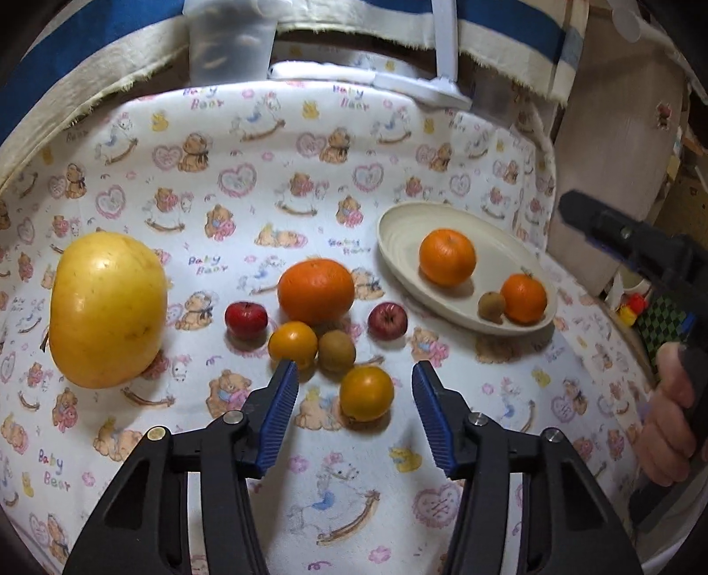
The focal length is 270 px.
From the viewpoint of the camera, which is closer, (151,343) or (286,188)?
(151,343)

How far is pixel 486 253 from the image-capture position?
10.99 inches

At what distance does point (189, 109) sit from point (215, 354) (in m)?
0.193

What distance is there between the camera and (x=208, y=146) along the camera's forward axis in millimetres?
182

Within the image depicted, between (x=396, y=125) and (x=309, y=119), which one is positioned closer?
(x=309, y=119)

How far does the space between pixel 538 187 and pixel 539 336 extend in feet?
0.991

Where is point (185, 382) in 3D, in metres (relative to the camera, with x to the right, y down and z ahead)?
(-0.099, 0.052, 0.133)

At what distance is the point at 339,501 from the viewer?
4.12 inches

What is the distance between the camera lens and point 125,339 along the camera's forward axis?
93 mm

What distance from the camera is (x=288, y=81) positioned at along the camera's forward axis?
0.178 m

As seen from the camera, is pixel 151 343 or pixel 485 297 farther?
pixel 485 297

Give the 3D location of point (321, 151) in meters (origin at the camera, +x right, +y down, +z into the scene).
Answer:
(-0.028, -0.135, 0.229)

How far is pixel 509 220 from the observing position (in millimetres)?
333

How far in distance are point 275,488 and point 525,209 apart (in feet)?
1.589

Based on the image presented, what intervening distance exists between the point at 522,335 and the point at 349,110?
0.842ft

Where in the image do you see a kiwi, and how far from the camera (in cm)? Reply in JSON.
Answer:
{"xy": [336, 351], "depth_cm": 14.8}

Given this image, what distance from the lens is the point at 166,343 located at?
149mm

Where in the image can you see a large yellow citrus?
(105, 310)

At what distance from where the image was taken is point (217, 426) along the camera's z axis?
2.60 inches

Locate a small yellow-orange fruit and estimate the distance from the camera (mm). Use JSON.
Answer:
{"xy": [366, 393], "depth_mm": 128}
